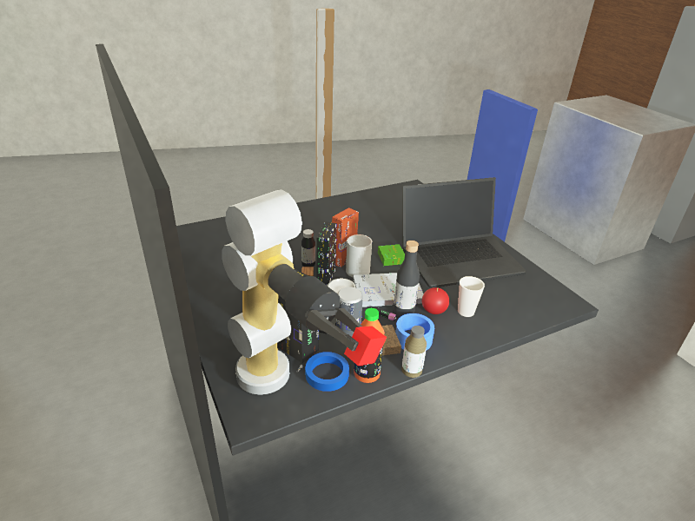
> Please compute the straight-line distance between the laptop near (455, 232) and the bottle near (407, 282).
roughly 48 cm
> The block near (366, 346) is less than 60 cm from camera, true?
nope
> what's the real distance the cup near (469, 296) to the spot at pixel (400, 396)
roughly 80 cm
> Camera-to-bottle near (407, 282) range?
roughly 130 cm
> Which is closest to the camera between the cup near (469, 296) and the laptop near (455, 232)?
the cup
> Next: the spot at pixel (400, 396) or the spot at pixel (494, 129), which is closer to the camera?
the spot at pixel (400, 396)
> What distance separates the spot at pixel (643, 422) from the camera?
roughly 194 cm
